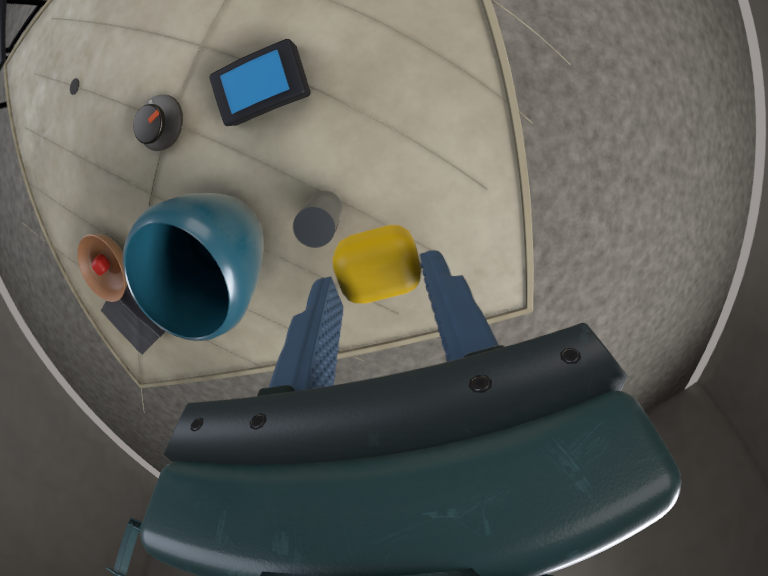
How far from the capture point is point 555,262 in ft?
4.396

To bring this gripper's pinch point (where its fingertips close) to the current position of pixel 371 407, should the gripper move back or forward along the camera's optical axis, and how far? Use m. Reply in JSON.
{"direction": "back", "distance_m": 0.093}

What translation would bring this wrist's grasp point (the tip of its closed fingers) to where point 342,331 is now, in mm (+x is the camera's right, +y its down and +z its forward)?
(-80, 89, 440)

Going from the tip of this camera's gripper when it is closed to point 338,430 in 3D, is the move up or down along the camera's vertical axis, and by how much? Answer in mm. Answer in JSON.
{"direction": "down", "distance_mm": 32}

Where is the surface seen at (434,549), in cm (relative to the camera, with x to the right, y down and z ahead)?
(0.7, 3.7, 3.2)

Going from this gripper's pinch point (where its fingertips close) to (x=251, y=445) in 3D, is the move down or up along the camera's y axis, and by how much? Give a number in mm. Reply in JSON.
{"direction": "down", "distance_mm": 38}

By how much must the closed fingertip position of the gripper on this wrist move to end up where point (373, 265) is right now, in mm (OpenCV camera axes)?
(-3, -7, -10)

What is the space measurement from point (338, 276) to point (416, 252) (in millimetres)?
40

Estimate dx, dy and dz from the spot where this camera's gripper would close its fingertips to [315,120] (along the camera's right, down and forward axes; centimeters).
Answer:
(-9.9, -24.5, 24.4)

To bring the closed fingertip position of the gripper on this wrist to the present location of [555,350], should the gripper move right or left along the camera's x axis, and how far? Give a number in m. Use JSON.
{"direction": "right", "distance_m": 0.039}

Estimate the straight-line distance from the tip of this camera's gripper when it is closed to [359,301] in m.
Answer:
0.015

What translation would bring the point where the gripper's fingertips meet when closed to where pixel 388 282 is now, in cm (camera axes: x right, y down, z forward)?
(0.4, 0.1, -0.5)

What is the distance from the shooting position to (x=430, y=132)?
0.412 meters

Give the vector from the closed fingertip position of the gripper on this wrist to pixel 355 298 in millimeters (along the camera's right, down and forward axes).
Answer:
(-12, 9, 1)

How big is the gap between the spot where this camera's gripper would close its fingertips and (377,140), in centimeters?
34.2

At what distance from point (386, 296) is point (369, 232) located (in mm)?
34

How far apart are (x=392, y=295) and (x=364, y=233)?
3.5 centimetres

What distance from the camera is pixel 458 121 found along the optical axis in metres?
0.403

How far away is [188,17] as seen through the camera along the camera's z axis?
0.278m

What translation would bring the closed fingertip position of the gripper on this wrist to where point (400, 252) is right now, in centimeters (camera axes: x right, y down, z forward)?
(1.0, -1.3, -1.1)
